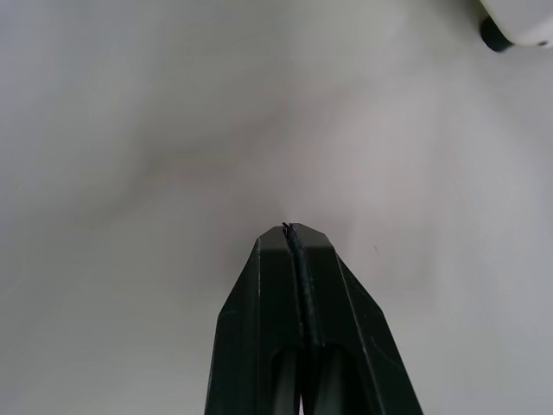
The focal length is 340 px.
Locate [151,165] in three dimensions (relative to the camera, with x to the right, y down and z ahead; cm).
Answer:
(-3.5, -1.2, 9.9)

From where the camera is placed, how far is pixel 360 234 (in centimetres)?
10.7

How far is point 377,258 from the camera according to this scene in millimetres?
106

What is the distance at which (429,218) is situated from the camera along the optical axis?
0.374ft

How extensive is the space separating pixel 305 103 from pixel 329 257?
2.40 inches

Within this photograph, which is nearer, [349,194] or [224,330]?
[224,330]

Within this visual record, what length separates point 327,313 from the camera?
6.1 cm

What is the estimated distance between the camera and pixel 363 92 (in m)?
0.119

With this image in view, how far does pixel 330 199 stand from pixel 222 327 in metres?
0.059

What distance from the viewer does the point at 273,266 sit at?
6.9 centimetres

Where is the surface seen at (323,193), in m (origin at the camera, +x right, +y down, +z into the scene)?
(0.016, -0.004, 0.108)

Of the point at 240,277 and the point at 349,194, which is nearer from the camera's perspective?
the point at 240,277

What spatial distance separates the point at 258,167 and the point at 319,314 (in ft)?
0.182

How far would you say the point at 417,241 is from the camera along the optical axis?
4.35 inches

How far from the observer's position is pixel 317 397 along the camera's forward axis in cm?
6.1

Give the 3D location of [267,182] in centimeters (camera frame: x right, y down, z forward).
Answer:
(-0.1, -0.7, 10.4)

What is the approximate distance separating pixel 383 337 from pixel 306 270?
0.019 m

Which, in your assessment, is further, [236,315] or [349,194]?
[349,194]

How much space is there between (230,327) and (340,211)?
2.30 inches

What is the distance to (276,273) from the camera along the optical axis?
6.8 centimetres
